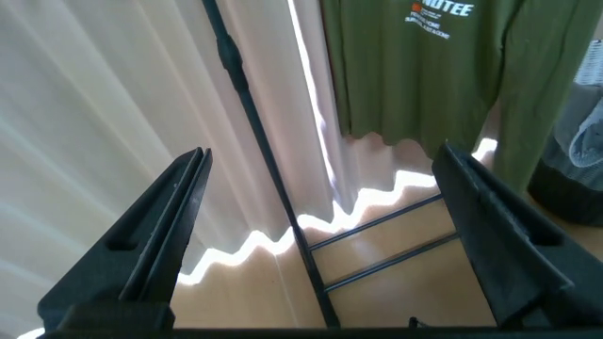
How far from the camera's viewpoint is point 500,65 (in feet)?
1.618

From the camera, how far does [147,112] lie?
658 mm

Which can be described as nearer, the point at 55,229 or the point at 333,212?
the point at 55,229

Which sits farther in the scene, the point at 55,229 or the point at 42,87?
the point at 55,229

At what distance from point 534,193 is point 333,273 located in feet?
2.339

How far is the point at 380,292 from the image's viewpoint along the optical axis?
0.931 meters

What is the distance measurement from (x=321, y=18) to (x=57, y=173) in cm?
67.6

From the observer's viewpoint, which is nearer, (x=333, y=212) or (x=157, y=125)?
(x=157, y=125)

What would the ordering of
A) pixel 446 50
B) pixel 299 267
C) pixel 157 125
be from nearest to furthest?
1. pixel 446 50
2. pixel 157 125
3. pixel 299 267

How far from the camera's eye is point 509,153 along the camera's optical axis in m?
0.582

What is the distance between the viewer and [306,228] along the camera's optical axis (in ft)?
3.738

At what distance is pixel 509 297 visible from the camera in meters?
0.103

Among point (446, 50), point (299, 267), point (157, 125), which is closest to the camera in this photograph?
point (446, 50)

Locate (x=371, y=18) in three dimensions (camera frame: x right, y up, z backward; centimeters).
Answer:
(14.3, 29.3, -59.4)

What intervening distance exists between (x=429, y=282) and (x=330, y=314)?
313 mm

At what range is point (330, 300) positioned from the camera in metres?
0.942

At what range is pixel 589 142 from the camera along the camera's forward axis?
27.97 inches

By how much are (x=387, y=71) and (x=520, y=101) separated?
0.247 metres

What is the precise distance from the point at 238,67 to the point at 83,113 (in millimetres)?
401

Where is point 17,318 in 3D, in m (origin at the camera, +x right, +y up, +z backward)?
(-0.924, -0.495, -1.010)

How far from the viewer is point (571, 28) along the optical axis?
0.409 m

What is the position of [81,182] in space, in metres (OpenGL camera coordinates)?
(-0.510, -0.031, -0.720)

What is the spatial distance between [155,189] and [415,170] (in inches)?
43.73
